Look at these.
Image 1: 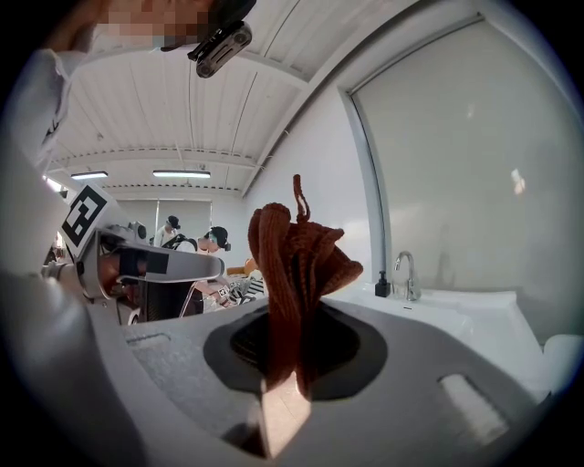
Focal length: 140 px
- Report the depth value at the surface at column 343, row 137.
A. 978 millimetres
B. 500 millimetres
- A
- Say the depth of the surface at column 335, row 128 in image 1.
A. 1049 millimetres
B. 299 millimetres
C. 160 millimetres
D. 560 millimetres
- A
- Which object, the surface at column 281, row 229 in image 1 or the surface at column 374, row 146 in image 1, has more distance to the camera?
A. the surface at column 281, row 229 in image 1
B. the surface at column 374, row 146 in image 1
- B
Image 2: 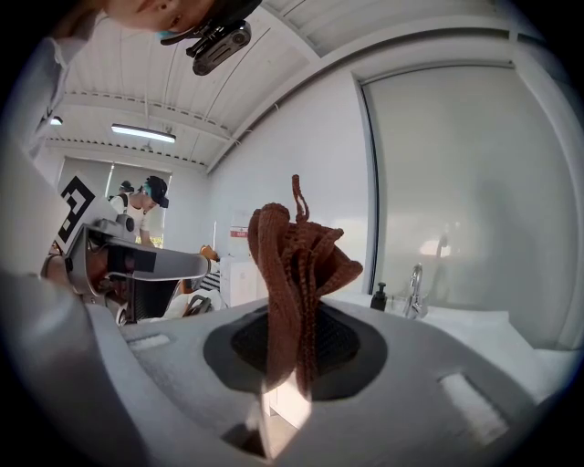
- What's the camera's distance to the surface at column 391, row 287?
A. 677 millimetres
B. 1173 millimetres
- A
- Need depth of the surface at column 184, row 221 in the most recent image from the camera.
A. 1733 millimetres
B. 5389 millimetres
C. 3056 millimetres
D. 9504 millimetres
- C
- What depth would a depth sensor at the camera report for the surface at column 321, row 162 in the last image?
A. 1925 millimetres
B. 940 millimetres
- B
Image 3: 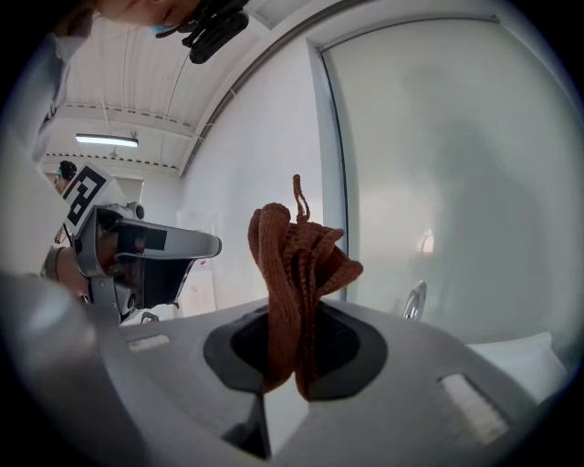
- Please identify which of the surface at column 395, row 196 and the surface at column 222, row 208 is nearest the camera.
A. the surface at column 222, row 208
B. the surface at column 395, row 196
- B
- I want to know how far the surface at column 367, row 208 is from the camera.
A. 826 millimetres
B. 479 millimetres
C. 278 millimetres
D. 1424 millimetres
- B
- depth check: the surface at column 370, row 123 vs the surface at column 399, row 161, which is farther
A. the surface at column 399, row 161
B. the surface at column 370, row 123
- B
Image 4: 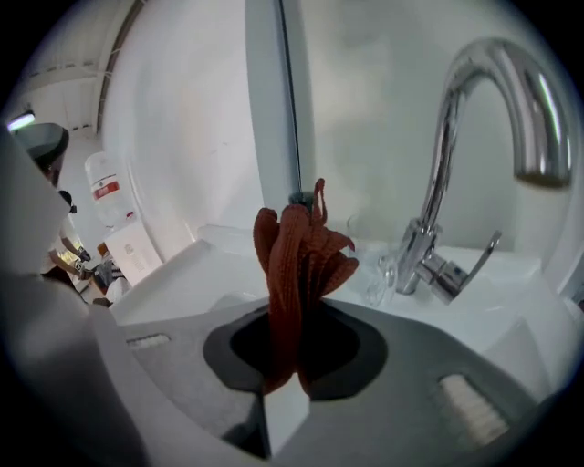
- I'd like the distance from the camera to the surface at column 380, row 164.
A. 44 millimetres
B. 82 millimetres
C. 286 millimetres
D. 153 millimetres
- C
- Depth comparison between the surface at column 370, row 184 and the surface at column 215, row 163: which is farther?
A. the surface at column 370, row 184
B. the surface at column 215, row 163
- A
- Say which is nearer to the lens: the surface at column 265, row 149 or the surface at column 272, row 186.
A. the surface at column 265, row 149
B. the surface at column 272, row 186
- A
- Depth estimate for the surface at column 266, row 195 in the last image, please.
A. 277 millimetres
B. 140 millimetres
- A
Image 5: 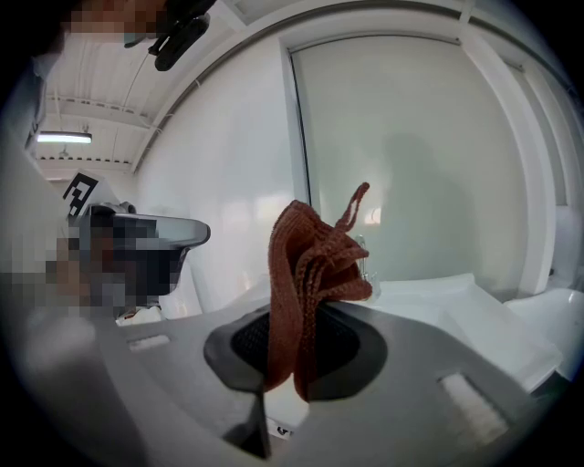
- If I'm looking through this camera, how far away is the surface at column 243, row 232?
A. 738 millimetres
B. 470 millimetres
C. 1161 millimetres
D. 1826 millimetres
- A
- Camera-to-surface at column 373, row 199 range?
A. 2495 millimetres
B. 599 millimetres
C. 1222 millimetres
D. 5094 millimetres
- B
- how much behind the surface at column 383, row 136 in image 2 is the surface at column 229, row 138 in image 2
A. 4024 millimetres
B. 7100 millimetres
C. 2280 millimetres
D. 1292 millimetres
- D
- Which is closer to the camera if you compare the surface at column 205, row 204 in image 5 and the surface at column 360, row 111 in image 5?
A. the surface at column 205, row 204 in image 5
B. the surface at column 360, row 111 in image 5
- B
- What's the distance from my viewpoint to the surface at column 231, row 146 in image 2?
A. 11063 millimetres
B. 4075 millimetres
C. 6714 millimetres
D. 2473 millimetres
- D
